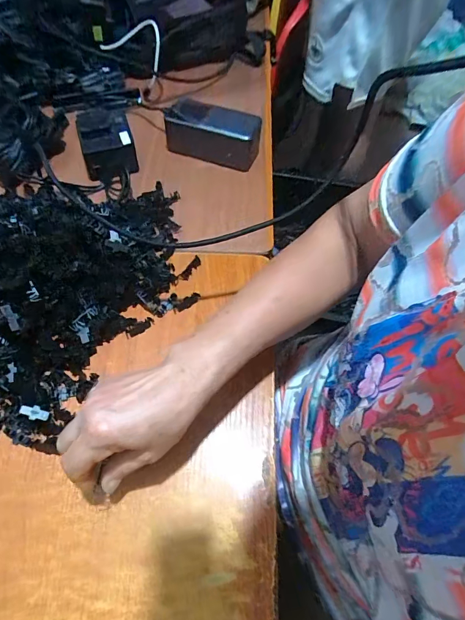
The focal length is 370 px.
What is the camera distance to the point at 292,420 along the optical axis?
0.427 meters

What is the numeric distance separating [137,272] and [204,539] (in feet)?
0.967

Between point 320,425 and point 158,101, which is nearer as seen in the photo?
point 320,425

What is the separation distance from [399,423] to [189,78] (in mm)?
642

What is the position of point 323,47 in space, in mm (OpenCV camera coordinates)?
(176, -520, 856)

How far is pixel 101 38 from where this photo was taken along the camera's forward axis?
2.122ft

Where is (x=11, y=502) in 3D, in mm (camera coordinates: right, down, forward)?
(-215, 189, 312)

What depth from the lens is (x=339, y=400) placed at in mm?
318

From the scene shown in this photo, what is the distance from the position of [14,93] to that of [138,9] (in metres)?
0.268

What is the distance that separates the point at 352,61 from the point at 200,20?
32.0cm

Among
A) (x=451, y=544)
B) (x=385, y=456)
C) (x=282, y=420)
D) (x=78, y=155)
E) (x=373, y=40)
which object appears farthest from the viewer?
(x=373, y=40)

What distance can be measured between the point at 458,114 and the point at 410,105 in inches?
67.91

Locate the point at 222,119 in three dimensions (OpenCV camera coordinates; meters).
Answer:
(-0.020, -0.248, 0.539)

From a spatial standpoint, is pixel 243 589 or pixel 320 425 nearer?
pixel 243 589

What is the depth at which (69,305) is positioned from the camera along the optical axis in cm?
38.5

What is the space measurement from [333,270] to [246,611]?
305 mm

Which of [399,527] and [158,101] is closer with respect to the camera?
[399,527]

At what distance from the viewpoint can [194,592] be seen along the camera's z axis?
0.935 ft

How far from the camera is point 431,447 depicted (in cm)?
22.9

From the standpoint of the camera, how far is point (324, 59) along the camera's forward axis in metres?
0.864

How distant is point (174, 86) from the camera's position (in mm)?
646

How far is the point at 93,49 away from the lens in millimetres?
631

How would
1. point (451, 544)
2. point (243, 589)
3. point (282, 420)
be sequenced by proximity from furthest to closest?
point (282, 420), point (243, 589), point (451, 544)
